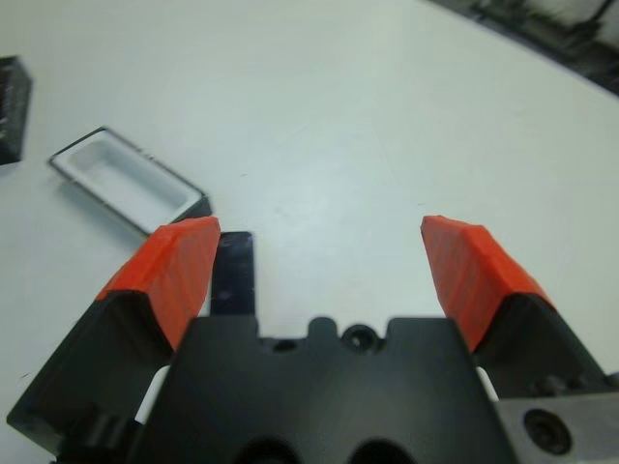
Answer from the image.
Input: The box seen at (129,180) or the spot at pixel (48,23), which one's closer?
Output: The box seen at (129,180)
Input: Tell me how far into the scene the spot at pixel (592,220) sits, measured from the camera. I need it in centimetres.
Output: 27.1 centimetres
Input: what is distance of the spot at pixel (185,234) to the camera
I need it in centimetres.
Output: 9.3 centimetres
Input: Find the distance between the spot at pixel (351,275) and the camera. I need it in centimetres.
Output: 20.5 centimetres
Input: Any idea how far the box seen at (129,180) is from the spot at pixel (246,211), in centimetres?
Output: 8.9 centimetres
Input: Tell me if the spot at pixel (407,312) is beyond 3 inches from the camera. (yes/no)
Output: Yes
